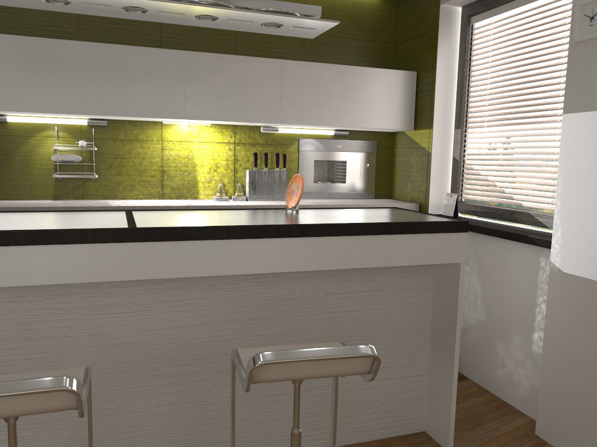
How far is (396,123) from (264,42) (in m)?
1.13

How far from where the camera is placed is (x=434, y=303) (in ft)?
8.53

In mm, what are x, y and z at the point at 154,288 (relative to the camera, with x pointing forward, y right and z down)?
(2144, -596, 272)

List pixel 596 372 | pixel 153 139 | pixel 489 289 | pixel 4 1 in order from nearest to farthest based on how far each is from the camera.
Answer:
pixel 4 1, pixel 596 372, pixel 489 289, pixel 153 139

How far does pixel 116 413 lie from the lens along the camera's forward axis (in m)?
2.16

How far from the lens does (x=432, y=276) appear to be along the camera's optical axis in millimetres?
2594

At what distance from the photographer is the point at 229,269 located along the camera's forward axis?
2027mm

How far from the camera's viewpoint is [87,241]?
1.84 m

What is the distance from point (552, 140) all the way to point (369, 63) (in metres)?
1.65

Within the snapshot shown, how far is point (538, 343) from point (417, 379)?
2.41 ft

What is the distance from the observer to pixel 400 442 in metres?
2.59

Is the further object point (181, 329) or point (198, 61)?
point (198, 61)

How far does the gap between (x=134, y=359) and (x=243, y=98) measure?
1933mm

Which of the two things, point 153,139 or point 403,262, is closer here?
point 403,262

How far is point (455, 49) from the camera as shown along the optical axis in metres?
3.68

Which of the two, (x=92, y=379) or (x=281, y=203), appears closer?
(x=92, y=379)

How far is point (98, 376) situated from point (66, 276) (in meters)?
0.52

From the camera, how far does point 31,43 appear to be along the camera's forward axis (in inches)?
118

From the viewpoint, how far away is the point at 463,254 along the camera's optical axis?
7.85 ft

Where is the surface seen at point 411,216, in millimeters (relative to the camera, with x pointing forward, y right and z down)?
(2555, 557, -36)

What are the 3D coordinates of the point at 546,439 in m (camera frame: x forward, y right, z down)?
(2.62, 1.26, 1.10)

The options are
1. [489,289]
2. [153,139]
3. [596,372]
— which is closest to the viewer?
[596,372]

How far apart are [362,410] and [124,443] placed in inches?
44.0
